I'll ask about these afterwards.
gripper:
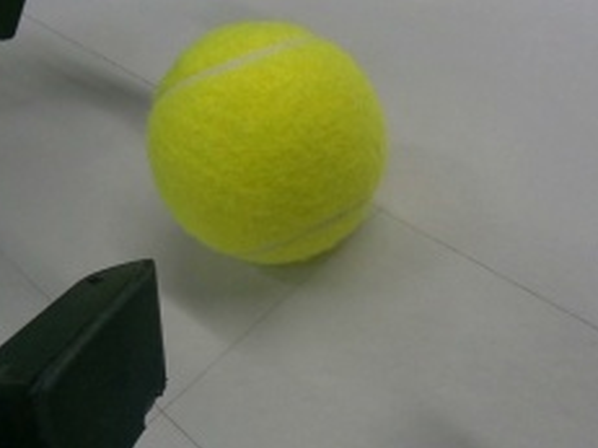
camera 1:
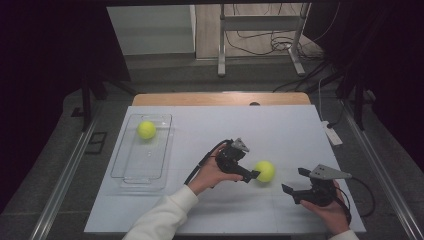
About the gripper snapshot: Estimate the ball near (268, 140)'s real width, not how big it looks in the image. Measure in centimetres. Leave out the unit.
6.2
